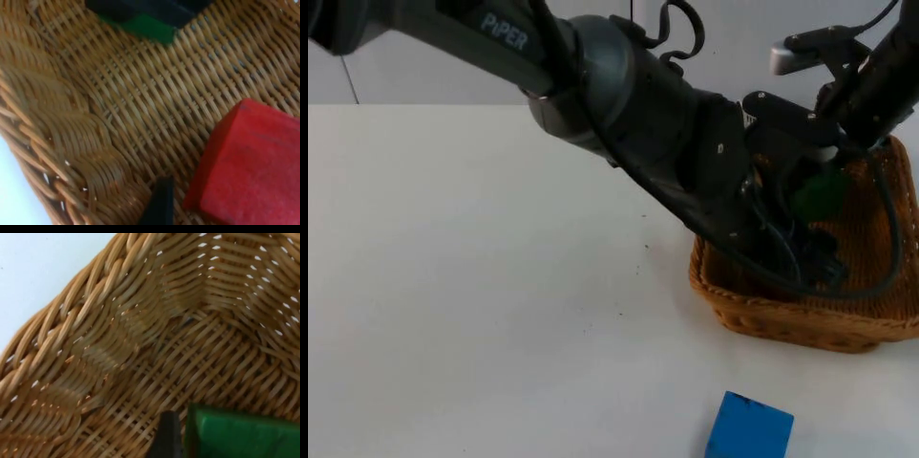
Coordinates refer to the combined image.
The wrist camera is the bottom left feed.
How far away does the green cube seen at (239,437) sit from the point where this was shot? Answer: About 10.9 centimetres from the camera.
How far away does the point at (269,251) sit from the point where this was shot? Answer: About 11.8 centimetres from the camera.
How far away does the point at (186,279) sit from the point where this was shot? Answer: About 13.8 centimetres from the camera.
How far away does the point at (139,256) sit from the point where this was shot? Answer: About 10.8 centimetres from the camera.
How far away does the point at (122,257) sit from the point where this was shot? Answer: About 10.8 centimetres from the camera.
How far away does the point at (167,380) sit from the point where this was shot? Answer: About 15.6 centimetres from the camera.
